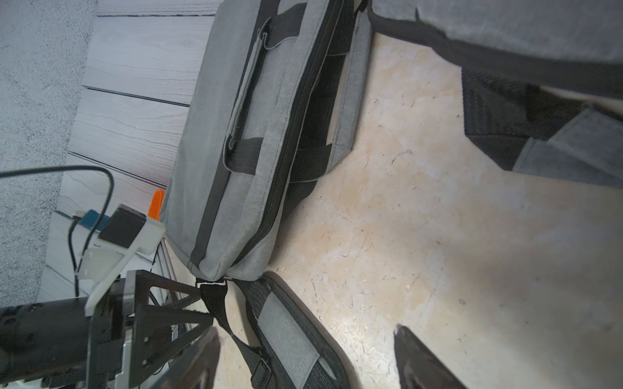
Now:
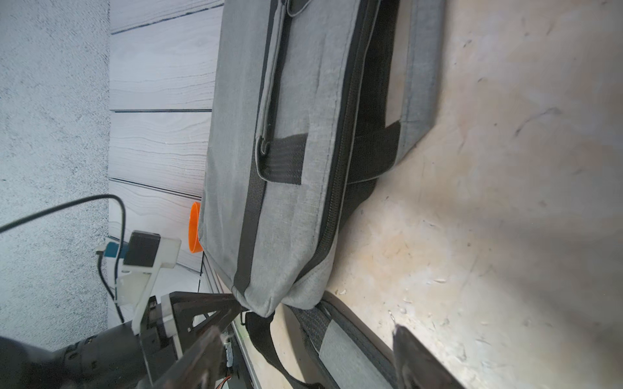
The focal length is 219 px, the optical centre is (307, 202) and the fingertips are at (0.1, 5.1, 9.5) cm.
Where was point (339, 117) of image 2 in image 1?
[287, 129]
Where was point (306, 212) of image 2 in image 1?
[256, 194]
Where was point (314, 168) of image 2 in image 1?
[265, 162]
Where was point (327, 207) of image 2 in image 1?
[272, 192]
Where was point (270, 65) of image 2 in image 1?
[245, 81]
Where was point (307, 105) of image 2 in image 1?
[267, 117]
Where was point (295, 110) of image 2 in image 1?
[259, 119]
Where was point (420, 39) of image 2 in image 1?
[349, 91]
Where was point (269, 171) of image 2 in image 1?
[233, 164]
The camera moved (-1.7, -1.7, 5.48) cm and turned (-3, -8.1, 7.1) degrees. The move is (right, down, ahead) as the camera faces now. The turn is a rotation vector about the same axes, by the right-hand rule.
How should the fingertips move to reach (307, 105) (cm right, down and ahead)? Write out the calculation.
Same point in image 1: (267, 117)
Lens distortion: small, but non-square pixels can throw off triangulation
Depth ≈ 15.6 cm
Right of the camera ≈ 0.0 cm
Down from the camera ≈ -6.4 cm
Offset = (right, down, depth) − fingertips = (0.0, -6.4, 15.6) − (0.1, 5.1, 9.5) = (-0.1, -11.5, 6.1) cm
Between the fingers? no
